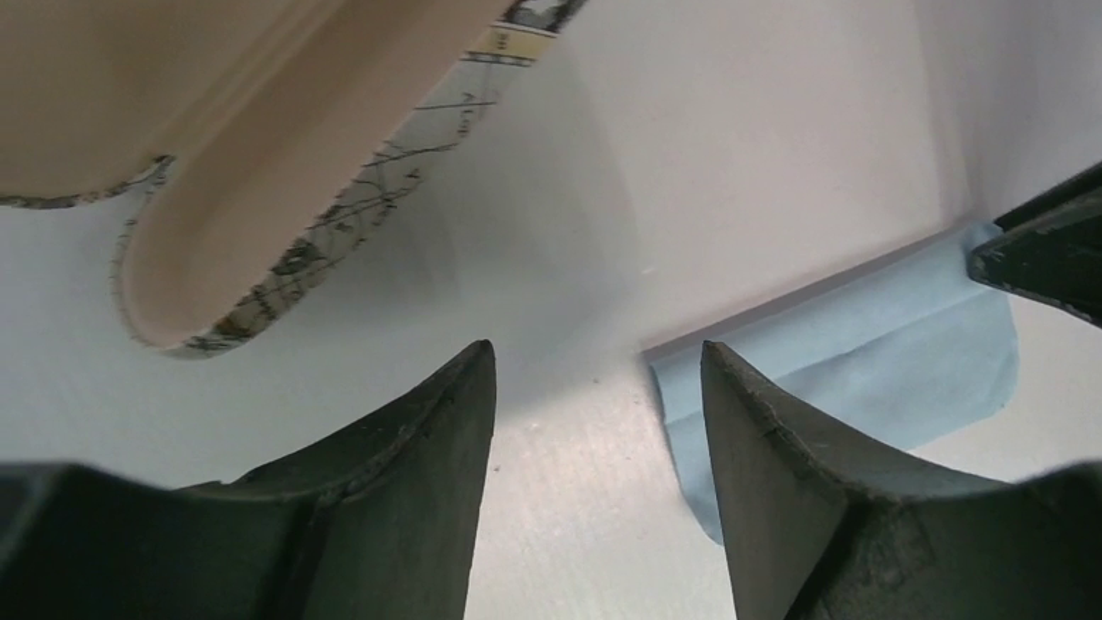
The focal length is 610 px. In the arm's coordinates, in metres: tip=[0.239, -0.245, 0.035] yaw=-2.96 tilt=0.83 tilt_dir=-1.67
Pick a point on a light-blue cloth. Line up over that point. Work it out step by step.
Light-blue cloth: pixel (891, 351)
Where the gripper would land: (570, 338)
Error right in the image ≈ 0.112 m
Error up in the image ≈ -0.010 m
Image right, in the arm's axes = (cos(yaw), sin(yaw)) = (cos(-2.96), sin(-2.96)) = (-0.984, -0.181)
Image up, in the arm's axes = (-sin(yaw), cos(yaw)) = (0.181, -0.984)
Move = error right × image right + error up × image up = 0.112 × (-0.984, -0.181) + (-0.010) × (0.181, -0.984) = (-0.112, -0.010) m
Target = tip + move = (0.239, -0.245) + (-0.112, -0.010) = (0.127, -0.255) m
Distance to move = √((-0.112)² + (-0.010)²) = 0.112 m
Lined up already (within 0.02 m)? 0.112 ≥ 0.02, so no
